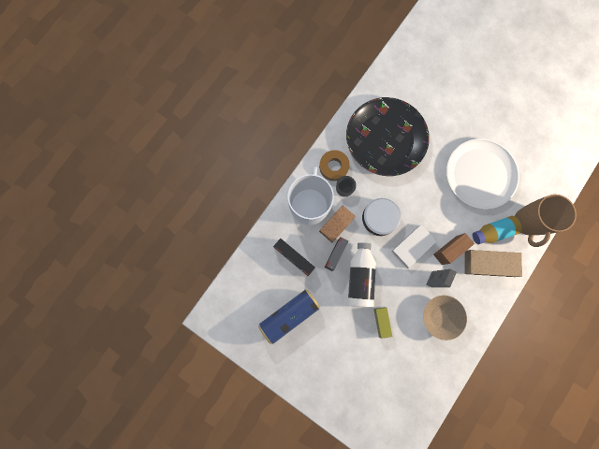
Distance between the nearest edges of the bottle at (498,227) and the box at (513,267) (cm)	1.4
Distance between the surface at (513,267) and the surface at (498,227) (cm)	9.5
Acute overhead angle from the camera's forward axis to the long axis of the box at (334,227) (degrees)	39
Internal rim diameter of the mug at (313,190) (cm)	9.2
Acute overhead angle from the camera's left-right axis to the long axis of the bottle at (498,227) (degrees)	19
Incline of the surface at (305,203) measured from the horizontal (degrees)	0
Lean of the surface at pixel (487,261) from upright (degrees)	90
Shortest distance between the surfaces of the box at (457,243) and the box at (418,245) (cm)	1.7
